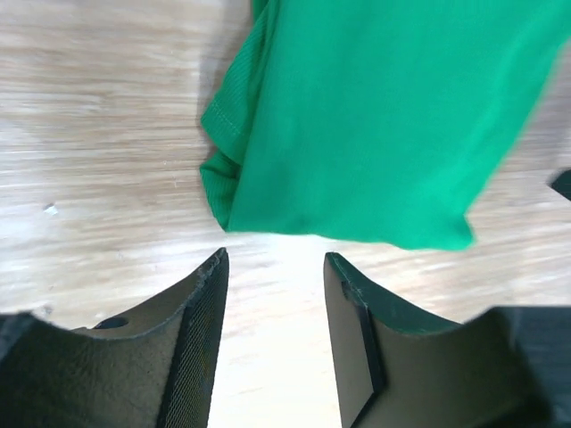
Determine whether pixel <168, 236> or pixel <371, 289> is closer to the camera.
Answer:
pixel <371, 289>
Pixel <517, 275> is how far from pixel <99, 21>? (in cm) Number only.
Answer:
35.2
what is distance of the folded green cloth located at <375, 125> to the camera
(in cm) Number only.
Answer:
18.5
How far off is pixel <444, 397> from whoever took this picture? (in cm) Number only.
Answer:
5.0
Pixel <99, 21> or pixel <517, 275>: which one is farther away from the camera?
Answer:
pixel <517, 275>
What's the depth to pixel <217, 170>? (in cm) Number only.
Answer:
18.3
Range to pixel <240, 127>? (in cm) Number only.
Answer:
17.3
